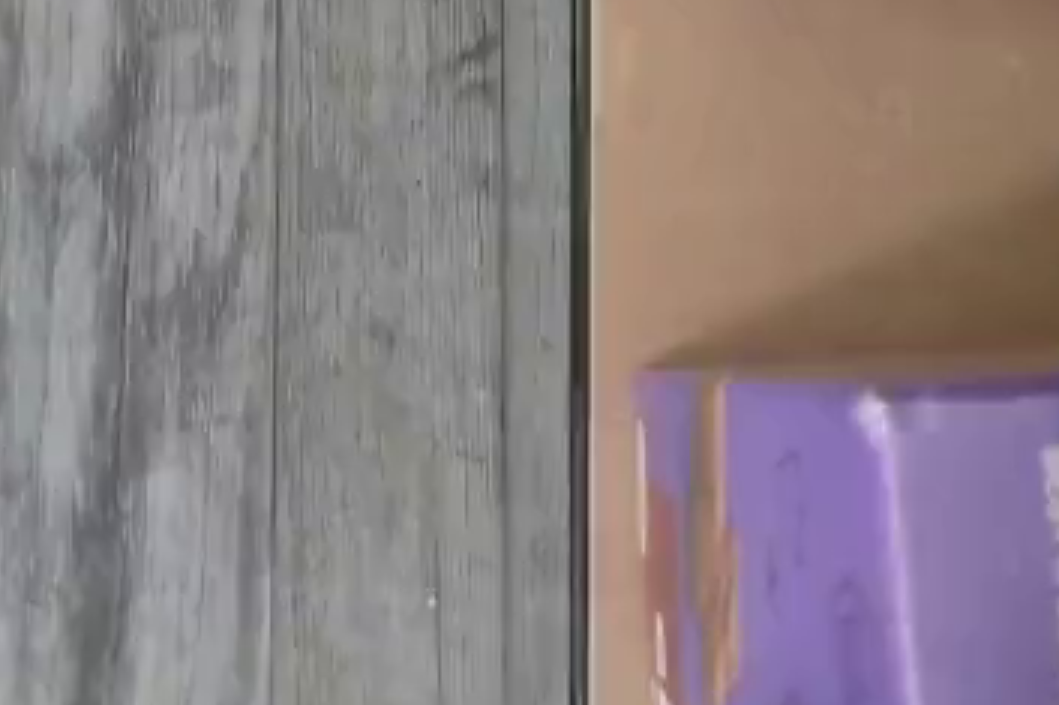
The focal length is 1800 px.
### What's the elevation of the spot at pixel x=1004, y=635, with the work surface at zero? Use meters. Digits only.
0.202

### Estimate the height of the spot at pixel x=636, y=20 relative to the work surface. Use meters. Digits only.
0.000

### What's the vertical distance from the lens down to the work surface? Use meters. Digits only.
0.313

